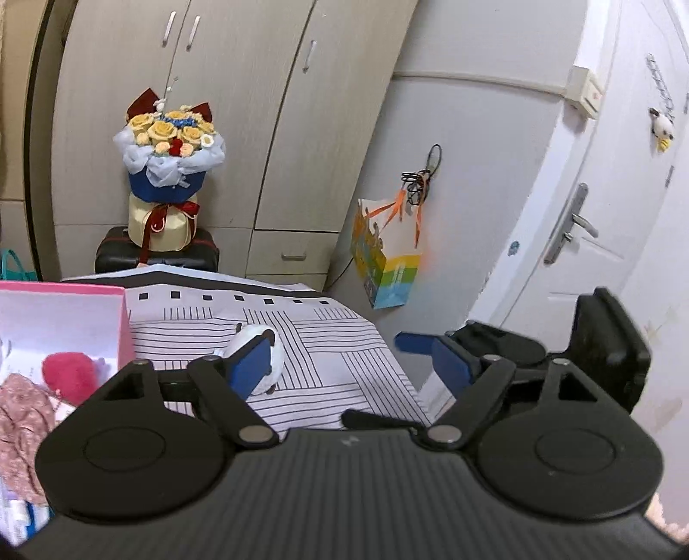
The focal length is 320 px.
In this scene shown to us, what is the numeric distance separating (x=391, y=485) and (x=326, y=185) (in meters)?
1.097

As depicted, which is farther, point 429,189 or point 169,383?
point 429,189

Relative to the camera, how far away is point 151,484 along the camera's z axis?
39 millimetres

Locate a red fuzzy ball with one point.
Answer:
(69, 373)

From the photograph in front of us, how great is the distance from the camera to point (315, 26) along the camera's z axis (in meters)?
0.756

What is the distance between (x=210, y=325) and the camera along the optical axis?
421 millimetres

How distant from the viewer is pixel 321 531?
1.42 inches

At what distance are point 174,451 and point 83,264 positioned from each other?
110.7 cm

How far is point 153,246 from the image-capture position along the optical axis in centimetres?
69.8

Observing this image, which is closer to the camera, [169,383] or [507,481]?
[507,481]

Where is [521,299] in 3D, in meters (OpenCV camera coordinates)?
(0.442, 0.084, 0.731)

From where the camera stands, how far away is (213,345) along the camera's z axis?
0.391 metres

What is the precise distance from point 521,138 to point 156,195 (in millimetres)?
804

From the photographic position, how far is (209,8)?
59.5 centimetres

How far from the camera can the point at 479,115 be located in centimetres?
68.3

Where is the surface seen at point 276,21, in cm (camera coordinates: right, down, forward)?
(-20.1, -69.5, 70.1)

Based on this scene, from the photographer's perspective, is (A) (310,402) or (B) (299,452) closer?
(B) (299,452)

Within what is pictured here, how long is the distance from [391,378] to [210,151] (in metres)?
0.586
